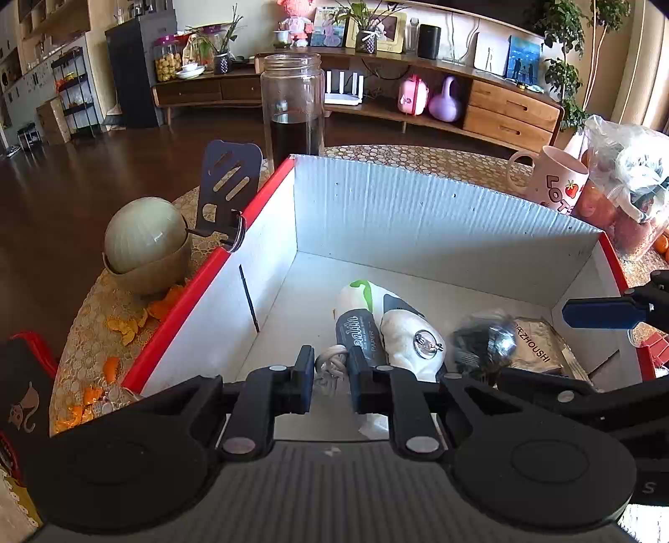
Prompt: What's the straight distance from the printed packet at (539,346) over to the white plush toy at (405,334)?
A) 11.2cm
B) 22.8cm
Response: A

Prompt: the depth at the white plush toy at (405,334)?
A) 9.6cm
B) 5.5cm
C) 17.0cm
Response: C

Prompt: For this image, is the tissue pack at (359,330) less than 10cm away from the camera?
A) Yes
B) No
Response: B

